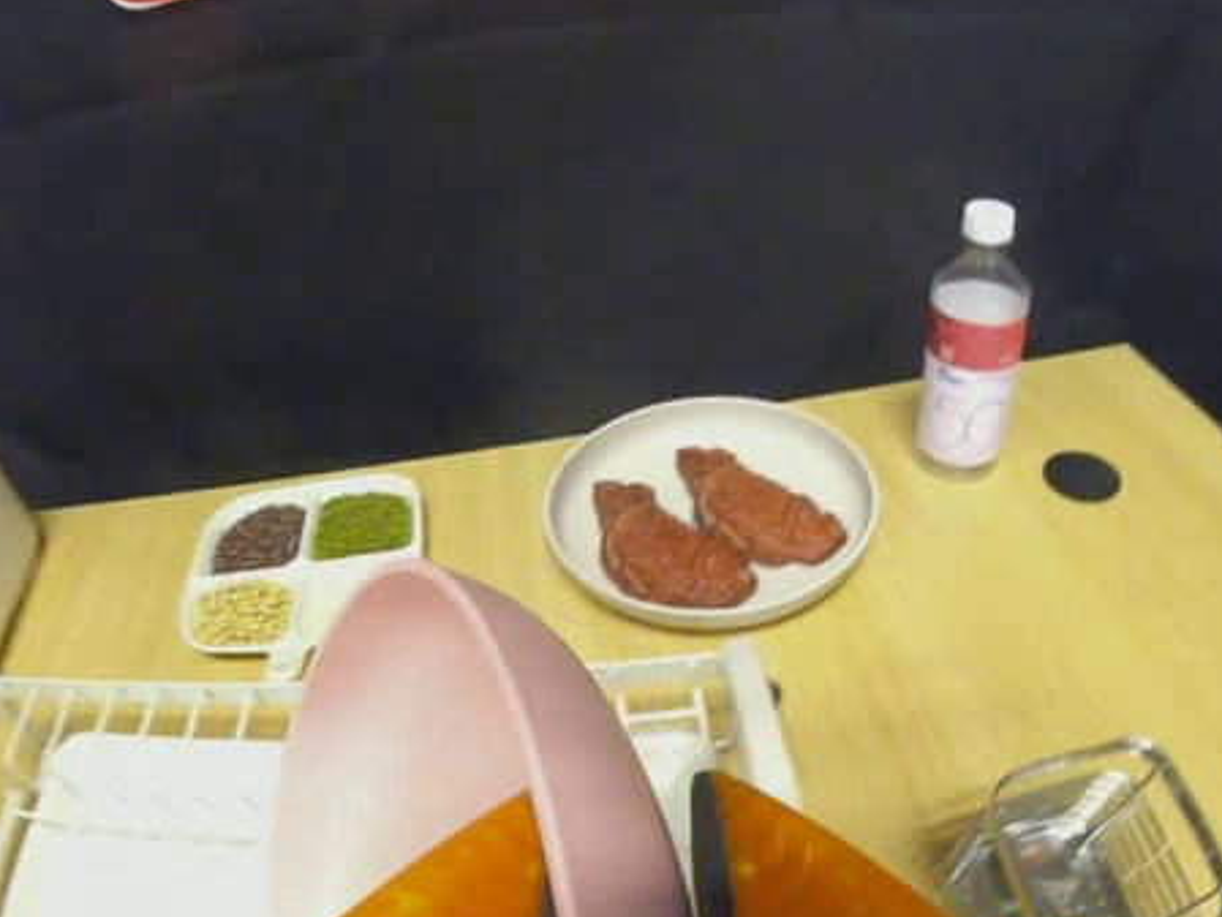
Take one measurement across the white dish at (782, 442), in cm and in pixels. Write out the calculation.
Actual size ≈ 19.9 cm
Opposite edges: (545, 514), (874, 514)
Apparent size = 874 - 545 = 329 px
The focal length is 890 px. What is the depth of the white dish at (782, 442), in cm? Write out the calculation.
Depth = focal length × actual size / apparent size = 890 × 19.9 / 329 = 53.8 cm
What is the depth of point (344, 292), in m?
0.621
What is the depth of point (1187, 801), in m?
0.237
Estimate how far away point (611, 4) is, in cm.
51.7
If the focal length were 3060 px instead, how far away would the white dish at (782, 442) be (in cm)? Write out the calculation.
Depth = focal length × actual size / apparent size = 3060 × 19.9 / 329 = 185.1 cm
